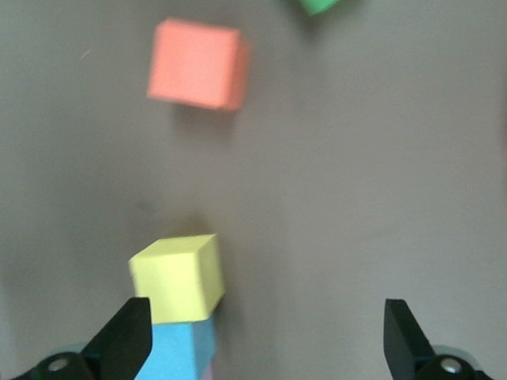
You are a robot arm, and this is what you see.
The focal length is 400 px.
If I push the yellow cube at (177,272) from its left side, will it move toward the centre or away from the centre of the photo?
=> toward the centre
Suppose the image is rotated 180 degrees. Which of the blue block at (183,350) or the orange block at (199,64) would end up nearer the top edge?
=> the blue block
